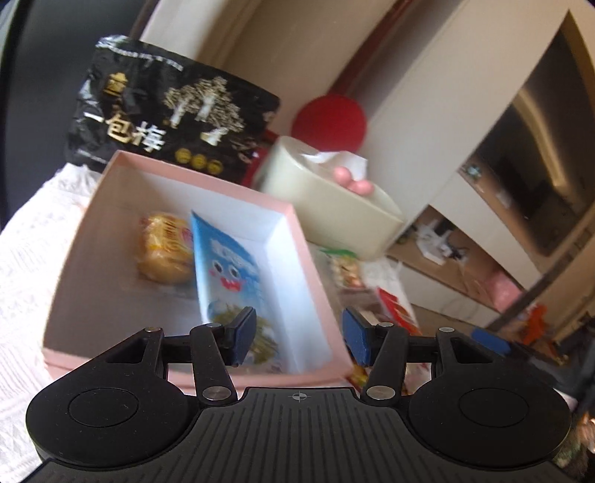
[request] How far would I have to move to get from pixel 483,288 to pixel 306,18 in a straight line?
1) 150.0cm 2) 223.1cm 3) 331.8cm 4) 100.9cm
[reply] 2
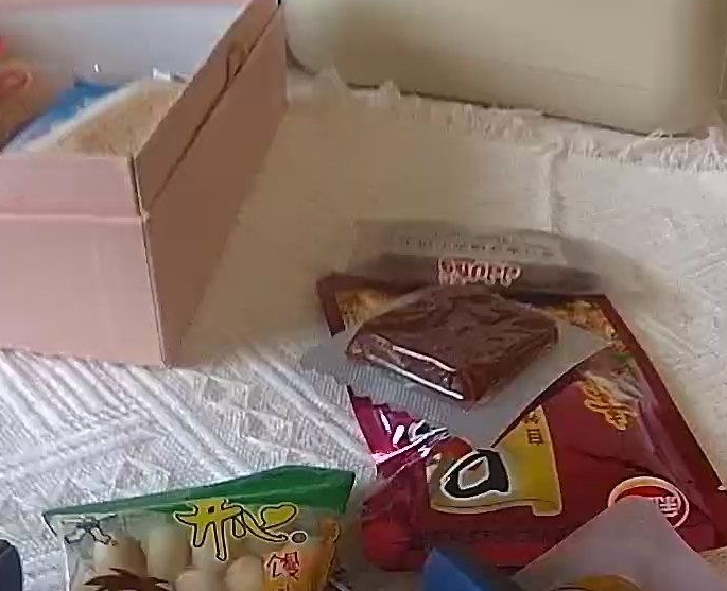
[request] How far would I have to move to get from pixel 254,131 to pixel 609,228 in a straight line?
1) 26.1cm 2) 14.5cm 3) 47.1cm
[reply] 2
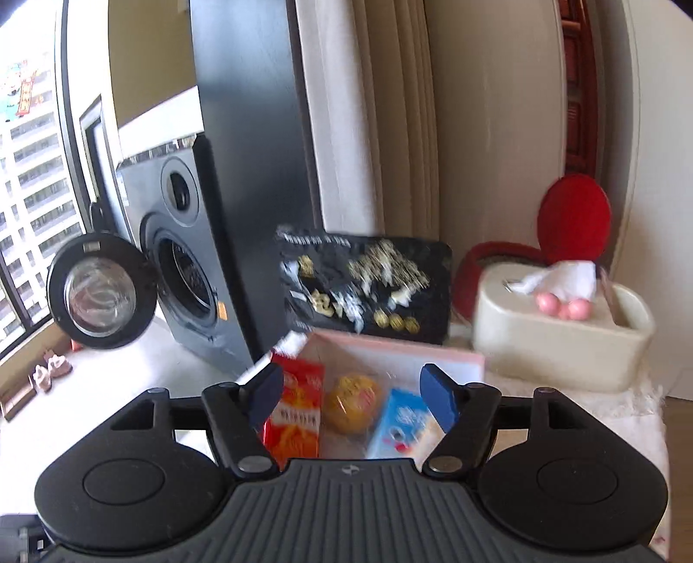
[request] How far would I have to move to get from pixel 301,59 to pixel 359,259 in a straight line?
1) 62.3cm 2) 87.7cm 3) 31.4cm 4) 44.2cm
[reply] 3
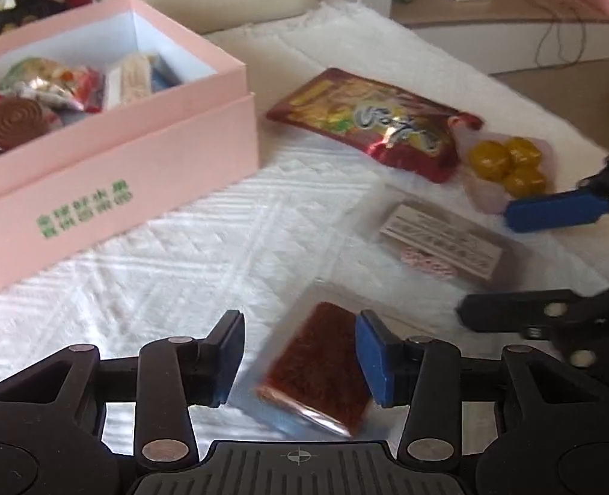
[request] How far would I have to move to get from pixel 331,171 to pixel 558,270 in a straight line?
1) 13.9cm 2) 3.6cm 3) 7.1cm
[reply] 1
